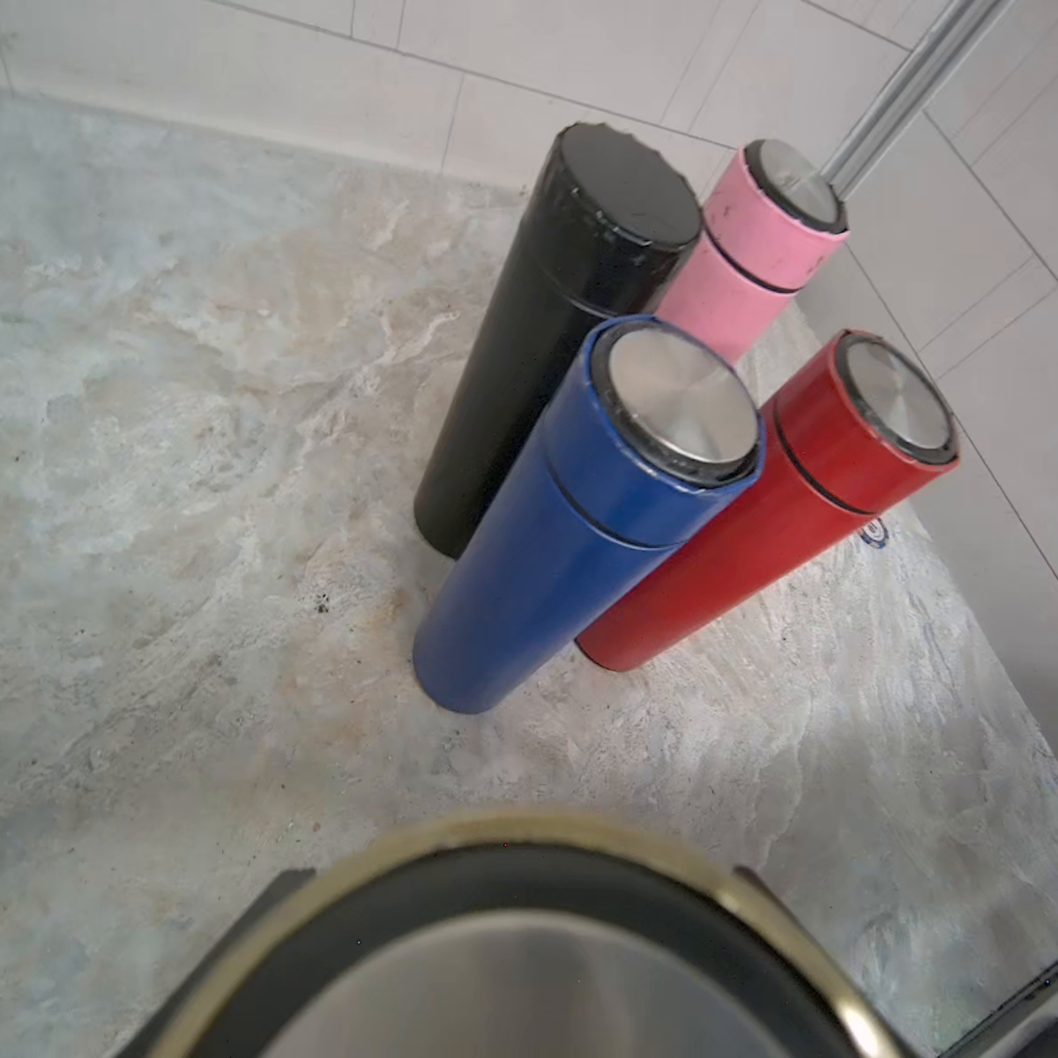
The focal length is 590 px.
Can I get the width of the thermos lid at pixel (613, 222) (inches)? About 2.2 in across.
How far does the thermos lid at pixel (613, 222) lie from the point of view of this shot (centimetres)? The thermos lid at pixel (613, 222) sits about 19.8 cm away.
